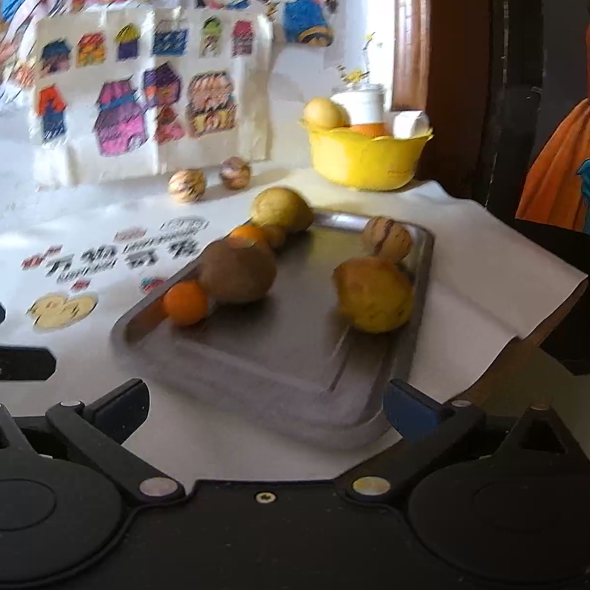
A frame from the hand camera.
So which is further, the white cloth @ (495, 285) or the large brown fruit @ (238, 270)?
Probably the white cloth.
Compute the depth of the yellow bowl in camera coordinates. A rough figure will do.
It's about 48 cm away.
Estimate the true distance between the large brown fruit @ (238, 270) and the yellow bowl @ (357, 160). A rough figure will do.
31 cm
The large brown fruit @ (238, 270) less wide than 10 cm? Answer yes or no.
yes
